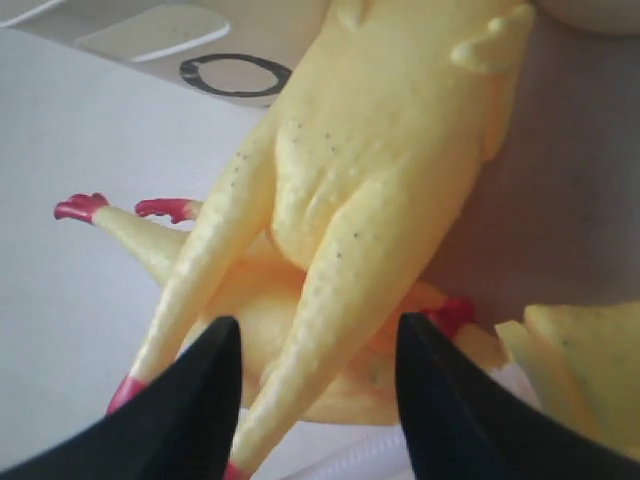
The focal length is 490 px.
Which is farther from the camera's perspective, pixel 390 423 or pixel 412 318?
pixel 390 423

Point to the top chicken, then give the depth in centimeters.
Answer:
(380, 171), 15.2 centimeters

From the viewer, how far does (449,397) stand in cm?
8.0

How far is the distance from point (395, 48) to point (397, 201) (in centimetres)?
5.1

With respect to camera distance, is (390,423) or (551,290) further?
(551,290)

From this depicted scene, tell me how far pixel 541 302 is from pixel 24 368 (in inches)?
17.91

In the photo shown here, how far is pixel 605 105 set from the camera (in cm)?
19.6

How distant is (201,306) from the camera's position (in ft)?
0.60

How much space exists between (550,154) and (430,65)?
0.08 m

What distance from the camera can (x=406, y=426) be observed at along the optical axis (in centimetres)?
10.9

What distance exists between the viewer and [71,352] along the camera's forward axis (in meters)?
0.41

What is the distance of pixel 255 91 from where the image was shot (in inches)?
10.93

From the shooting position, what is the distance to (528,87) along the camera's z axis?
0.707 feet

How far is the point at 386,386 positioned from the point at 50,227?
0.41m

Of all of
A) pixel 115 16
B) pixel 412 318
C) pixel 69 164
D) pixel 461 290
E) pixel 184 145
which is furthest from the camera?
pixel 69 164

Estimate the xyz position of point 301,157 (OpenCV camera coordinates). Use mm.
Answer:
(-6, -21, 164)

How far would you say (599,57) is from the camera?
200mm

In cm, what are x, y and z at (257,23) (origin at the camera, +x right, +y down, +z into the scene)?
(-2.5, -8.1, 20.3)
